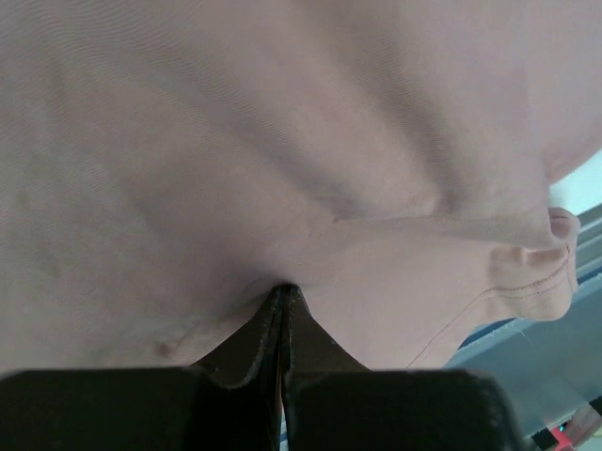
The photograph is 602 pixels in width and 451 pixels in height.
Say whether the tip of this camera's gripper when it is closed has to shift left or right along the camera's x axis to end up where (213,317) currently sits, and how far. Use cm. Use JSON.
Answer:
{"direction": "left", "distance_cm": 2.8}

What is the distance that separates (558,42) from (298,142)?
3.96 inches

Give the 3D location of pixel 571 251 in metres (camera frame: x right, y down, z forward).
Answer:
(0.131, 0.011, 0.179)

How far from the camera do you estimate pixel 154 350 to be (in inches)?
5.52

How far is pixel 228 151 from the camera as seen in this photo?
0.107 meters

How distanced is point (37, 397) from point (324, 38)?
0.095 m

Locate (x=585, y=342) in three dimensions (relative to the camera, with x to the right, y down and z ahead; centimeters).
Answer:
(26.5, 10.9, 34.5)

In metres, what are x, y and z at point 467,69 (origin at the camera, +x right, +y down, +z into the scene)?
(0.048, -0.048, 0.109)

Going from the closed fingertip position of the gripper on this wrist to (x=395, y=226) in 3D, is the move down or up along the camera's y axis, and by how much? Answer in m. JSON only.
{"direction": "up", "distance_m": 0.025}

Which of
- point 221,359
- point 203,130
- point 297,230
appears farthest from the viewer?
point 297,230

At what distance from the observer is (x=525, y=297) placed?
0.194 meters

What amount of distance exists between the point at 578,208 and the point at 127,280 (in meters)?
0.224

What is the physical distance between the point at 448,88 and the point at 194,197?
8.3cm

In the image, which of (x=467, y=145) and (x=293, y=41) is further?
(x=467, y=145)

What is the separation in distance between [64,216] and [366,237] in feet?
0.331

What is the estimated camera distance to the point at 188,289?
0.415 feet

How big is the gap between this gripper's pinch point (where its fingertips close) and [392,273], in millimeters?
51

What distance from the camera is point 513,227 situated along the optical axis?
0.141 m

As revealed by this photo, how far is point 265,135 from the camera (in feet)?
0.349

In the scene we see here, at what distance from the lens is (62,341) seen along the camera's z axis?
0.120 m

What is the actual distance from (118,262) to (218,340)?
0.182 ft

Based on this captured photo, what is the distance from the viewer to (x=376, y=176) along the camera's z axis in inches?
4.87

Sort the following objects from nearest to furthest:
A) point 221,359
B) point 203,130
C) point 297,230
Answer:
1. point 221,359
2. point 203,130
3. point 297,230

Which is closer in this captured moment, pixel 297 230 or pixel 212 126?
pixel 212 126

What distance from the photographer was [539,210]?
0.138m

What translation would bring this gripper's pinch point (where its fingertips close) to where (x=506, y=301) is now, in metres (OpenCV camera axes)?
(0.119, 0.016, 0.055)
